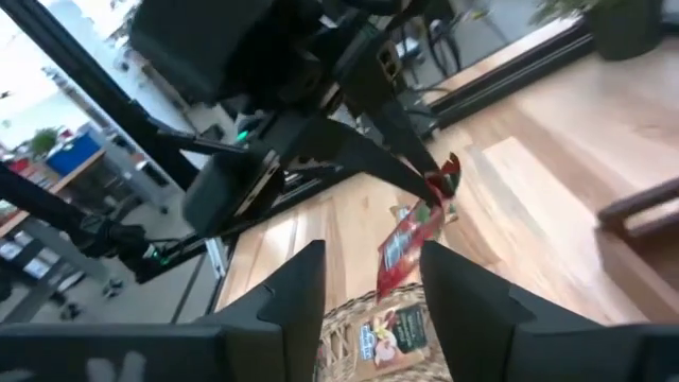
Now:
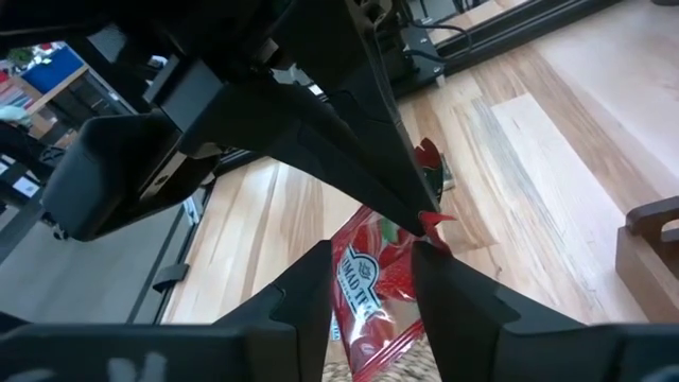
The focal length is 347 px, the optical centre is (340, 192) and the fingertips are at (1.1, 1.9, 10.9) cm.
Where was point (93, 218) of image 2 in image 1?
[218, 217]
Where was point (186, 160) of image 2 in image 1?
[267, 182]
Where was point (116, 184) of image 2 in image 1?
[235, 190]
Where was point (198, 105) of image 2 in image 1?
[294, 134]
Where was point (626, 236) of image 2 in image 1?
[601, 233]
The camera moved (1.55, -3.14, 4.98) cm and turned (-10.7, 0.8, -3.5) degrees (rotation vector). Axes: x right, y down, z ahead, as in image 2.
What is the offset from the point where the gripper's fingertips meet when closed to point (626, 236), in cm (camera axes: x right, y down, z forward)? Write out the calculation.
In image 1: (601, 233)
Lens distortion: small
Without the rotation = (601, 233) rotated by (10.7, -0.8, 3.5) degrees = (590, 183)
Parallax in y = 183 - 236 = -53 px
Pixels from centre = 183 - 192 = -9 px
Depth = (focal length * move down - pixels from centre * move ahead) / parallax = (347 * (-3.14) - (-9) * 4.98) / (-53) = (-1089.58 - (-44.82)) / (-53) = -1044.76 / (-53) = 19.7 cm
Right of the camera ~ 16.5 cm
Down from the camera ~ 2.5 cm
From the fingertips = (right, down, depth) - fingertips = (16.5, 2.5, 19.7) - (1.1, 1.9, 10.9) = (15.4, 0.6, 8.8) cm
Between the fingers? no
